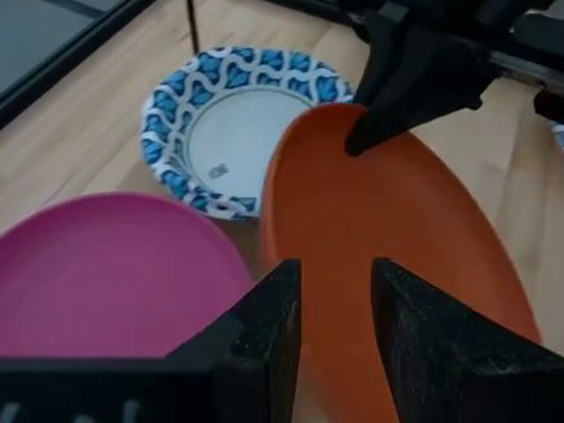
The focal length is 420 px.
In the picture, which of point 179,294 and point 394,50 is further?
point 179,294

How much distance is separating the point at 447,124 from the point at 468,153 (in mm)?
48

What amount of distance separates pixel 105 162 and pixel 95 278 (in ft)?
0.612

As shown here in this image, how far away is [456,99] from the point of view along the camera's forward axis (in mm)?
241

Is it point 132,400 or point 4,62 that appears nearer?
point 132,400

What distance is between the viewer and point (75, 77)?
52.4 cm

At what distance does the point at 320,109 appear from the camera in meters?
0.221

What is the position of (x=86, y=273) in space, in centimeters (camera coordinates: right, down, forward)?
(-13.7, 4.4, 30.5)

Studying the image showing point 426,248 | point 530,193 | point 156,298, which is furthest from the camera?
point 530,193

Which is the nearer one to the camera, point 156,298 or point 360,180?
point 360,180

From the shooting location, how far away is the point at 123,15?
0.579 meters

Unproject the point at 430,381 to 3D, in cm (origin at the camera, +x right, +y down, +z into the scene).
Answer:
(2.4, 2.8, 6.8)

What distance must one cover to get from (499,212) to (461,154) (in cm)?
8.2

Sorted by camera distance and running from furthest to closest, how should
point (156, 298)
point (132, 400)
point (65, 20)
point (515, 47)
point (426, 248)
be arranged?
point (65, 20)
point (156, 298)
point (426, 248)
point (515, 47)
point (132, 400)

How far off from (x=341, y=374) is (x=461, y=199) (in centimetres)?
16.5

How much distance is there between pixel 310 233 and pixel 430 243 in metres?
0.102

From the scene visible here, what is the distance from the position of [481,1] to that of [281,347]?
223 mm

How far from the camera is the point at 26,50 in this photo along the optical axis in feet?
6.208

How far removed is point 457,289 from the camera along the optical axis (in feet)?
0.868

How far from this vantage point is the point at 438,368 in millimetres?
65

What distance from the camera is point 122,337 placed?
0.289m

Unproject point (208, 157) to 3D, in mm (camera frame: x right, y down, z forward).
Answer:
(-65, -48, 380)

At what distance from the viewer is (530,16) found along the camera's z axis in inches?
7.32
